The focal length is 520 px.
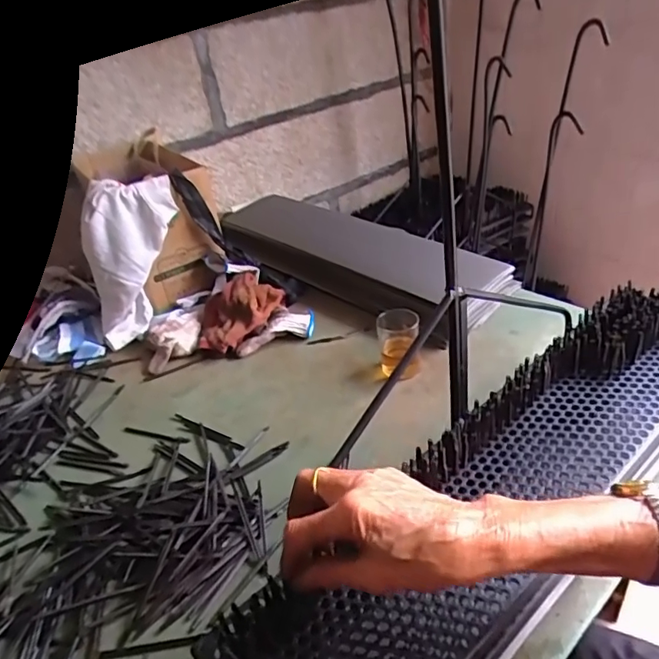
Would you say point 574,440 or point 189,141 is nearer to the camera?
point 574,440

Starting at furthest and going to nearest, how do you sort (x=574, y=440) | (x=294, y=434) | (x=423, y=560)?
1. (x=294, y=434)
2. (x=574, y=440)
3. (x=423, y=560)

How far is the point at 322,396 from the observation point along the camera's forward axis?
28.73 inches

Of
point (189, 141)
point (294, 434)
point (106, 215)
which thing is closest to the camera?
point (294, 434)

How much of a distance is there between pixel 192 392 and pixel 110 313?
273 millimetres

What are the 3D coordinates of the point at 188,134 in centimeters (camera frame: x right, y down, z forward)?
(-33.0, -45.8, 123.1)

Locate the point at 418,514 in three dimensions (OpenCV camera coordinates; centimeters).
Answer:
(5.4, 11.2, 31.7)

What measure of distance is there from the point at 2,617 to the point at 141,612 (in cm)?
13.1

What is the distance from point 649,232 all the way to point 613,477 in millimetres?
1498

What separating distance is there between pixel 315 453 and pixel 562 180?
3.049ft

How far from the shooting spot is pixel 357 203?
171.3cm

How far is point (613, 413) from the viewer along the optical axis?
485 millimetres

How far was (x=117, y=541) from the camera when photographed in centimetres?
54.2

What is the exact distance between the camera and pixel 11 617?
0.50m

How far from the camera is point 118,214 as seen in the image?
843 mm

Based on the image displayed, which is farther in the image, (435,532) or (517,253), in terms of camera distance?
(517,253)

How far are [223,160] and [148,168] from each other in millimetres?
273

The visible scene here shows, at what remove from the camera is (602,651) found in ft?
1.56

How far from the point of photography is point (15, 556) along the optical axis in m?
0.57

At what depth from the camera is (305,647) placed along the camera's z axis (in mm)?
365

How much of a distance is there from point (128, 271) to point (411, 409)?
0.52 meters

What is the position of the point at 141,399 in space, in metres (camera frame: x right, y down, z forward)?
(-0.280, 0.104, 0.783)

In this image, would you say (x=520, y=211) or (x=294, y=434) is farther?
(x=520, y=211)
